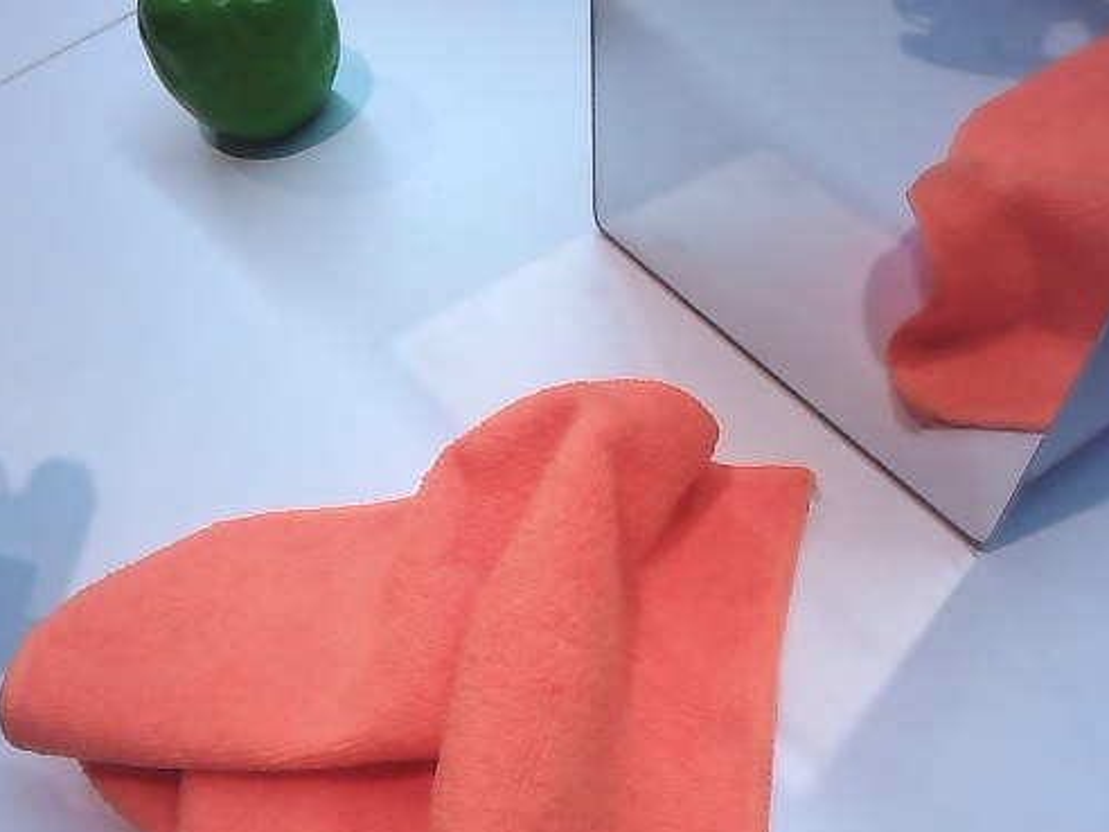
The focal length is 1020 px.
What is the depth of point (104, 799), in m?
0.30
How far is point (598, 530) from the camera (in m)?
0.28
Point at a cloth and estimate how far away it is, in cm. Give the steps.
Position in the image: (499, 677)
Edges: (5, 731), (772, 731)
Size in the image = 772 - 5 = 767 px
True size: about 20.7 cm
Distance from the camera = focal length * true size / size in the image = 1020 * 20.7 / 767 = 27.5 cm
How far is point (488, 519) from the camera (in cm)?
30.8
